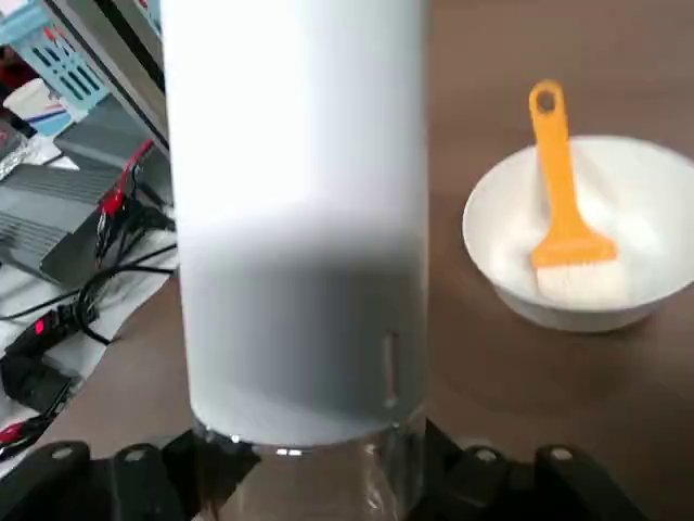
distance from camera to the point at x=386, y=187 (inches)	3.2
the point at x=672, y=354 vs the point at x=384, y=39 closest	point at x=384, y=39
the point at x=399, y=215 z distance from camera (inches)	3.3
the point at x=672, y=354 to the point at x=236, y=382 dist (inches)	8.6
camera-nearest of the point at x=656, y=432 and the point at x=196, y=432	point at x=196, y=432
